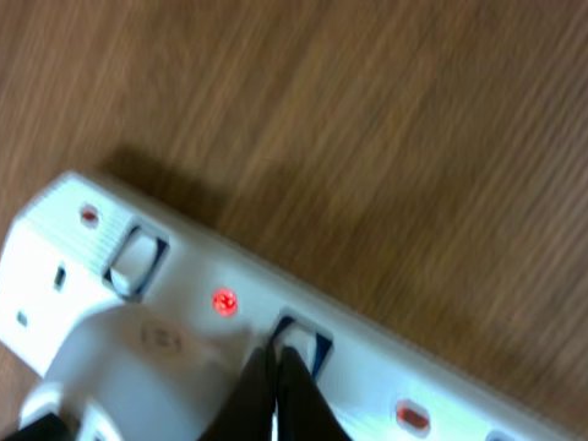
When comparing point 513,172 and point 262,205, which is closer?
point 513,172

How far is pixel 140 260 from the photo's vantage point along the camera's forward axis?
0.114 m

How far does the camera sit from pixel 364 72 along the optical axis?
11.1 cm

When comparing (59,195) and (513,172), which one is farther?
(59,195)

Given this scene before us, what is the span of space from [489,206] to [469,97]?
0.028 meters

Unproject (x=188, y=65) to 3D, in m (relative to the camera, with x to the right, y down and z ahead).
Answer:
(-0.035, -0.051, 0.130)

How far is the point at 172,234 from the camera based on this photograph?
0.115 meters

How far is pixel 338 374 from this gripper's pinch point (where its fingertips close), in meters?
0.016

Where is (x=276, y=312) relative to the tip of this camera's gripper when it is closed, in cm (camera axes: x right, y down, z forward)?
(0.0, -1.0, 1.0)

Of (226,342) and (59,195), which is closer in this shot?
(226,342)

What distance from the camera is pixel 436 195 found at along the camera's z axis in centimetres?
10.6

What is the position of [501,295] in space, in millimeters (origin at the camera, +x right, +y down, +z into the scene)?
(52, 19, 102)

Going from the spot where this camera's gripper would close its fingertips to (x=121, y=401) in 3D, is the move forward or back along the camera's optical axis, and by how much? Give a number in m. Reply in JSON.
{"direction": "back", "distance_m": 0.019}

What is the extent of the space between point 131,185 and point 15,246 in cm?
4.2

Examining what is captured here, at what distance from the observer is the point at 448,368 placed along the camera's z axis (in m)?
0.105

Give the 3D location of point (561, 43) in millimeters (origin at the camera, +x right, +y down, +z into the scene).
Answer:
(63, -42, 95)

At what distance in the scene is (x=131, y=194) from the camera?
13.1 centimetres

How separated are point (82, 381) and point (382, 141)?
9.2 cm

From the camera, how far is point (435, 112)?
106 millimetres

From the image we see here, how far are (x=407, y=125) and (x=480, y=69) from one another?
0.072 feet

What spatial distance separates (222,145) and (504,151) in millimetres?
80

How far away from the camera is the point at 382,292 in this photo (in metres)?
0.112

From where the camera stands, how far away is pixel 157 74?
134mm

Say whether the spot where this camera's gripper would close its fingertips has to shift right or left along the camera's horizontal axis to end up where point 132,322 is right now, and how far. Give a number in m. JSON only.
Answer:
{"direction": "left", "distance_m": 0.033}

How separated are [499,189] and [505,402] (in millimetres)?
53
